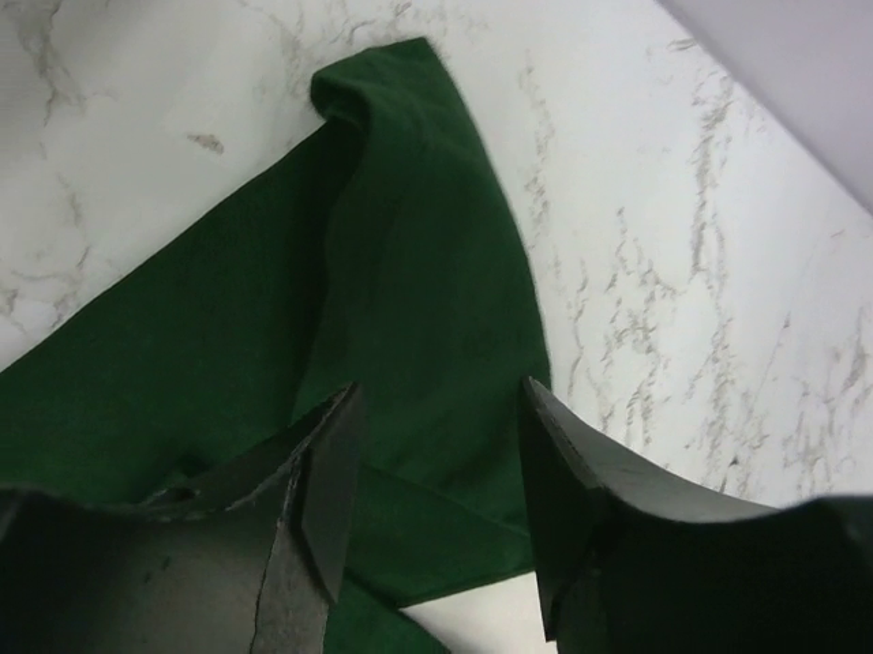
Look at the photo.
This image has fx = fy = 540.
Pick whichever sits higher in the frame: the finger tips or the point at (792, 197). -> In the frame, the point at (792, 197) appears higher than the finger tips.
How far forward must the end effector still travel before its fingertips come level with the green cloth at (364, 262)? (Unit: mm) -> Still 64 mm.
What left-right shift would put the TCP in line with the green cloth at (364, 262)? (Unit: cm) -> Roughly 2.7 cm to the left for the green cloth at (364, 262).
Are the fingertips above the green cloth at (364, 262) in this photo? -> No.
